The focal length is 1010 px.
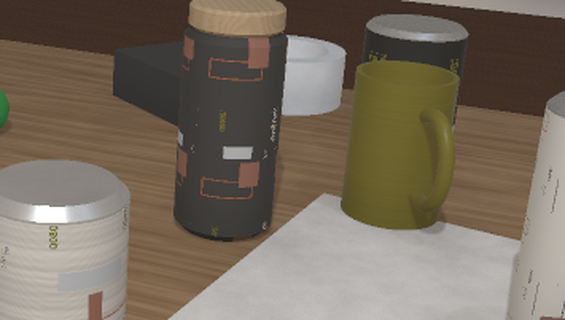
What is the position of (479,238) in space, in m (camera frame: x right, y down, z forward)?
(0.126, 0.050, 0.680)

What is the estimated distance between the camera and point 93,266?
334 millimetres

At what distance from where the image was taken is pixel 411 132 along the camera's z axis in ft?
2.153

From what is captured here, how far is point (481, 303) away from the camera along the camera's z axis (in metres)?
0.591

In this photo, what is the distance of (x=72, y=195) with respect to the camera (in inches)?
13.20

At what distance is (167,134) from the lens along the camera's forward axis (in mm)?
822

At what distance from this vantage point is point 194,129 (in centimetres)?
61.0

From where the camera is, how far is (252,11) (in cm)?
58.7

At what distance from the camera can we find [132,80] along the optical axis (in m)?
0.883

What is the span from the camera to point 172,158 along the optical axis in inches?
30.28
